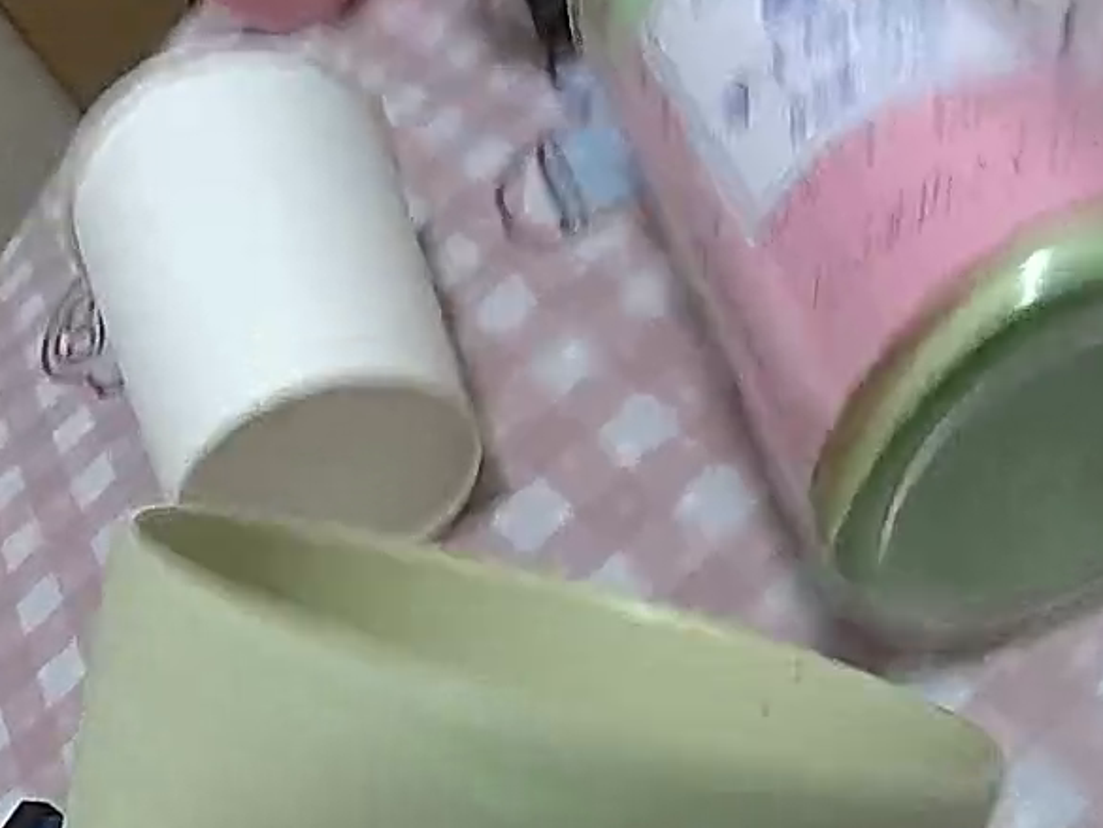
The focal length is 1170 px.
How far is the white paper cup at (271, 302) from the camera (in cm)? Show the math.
Actual size ≈ 5.8 cm
Edge pixels: (112, 353), (421, 256)
Apparent size = √((421 − 112)² + (353 − 256)²) = 324 px
Depth = focal length × actual size / apparent size = 1170 × 5.8 / 324 = 20.9 cm
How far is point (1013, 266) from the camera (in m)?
0.108
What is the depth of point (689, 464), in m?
0.196
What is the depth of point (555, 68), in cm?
28.1
